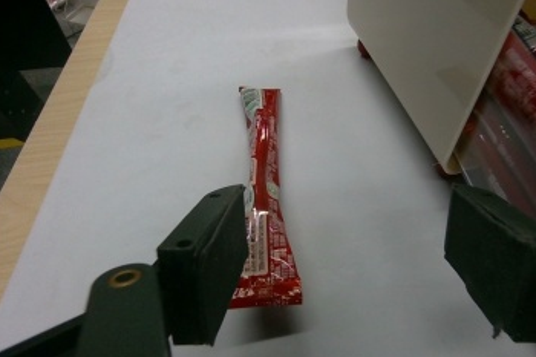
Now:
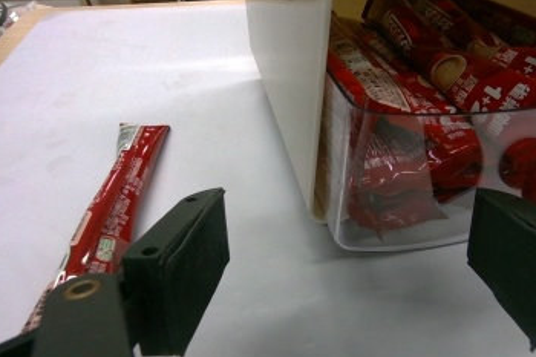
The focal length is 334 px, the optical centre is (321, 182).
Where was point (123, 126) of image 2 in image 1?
[243, 89]
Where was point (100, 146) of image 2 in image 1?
[223, 107]
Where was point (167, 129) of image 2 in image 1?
[279, 92]
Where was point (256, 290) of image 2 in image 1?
[394, 229]
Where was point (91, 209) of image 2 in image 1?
[254, 156]
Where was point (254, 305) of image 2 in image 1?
[396, 241]
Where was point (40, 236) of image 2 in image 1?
[198, 182]
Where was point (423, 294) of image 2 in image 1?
out of view
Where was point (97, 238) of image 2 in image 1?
[265, 180]
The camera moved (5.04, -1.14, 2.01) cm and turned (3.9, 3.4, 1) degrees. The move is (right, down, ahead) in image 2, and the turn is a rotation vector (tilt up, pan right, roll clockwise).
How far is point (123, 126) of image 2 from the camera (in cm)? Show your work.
In image 1: (243, 89)
Lens distortion: small
Corrected for the turn = (243, 89) rotated by (-3.9, -3.4, -1) degrees = (222, 113)
Disparity in x = 222 - 123 = 99 px
Pixels from centre = 222 - 321 = -99 px
Depth = (focal length * move right - pixels from centre * move ahead) / disparity = (334 * 5.04 - (-99) * 2.01) / 99 = (1683.36 - (-198.99)) / 99 = 1882.35 / 99 = 19.0 cm
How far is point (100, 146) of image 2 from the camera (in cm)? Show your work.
In image 1: (223, 107)
Lens distortion: small
Corrected for the turn = (223, 107) rotated by (-3.9, -3.4, -1) degrees = (201, 131)
Disparity in x = 201 - 100 = 101 px
Pixels from centre = 201 - 321 = -120 px
Depth = (focal length * move right - pixels from centre * move ahead) / disparity = (334 * 5.04 - (-120) * 2.01) / 101 = (1683.36 - (-241.2)) / 101 = 1924.56 / 101 = 19.1 cm
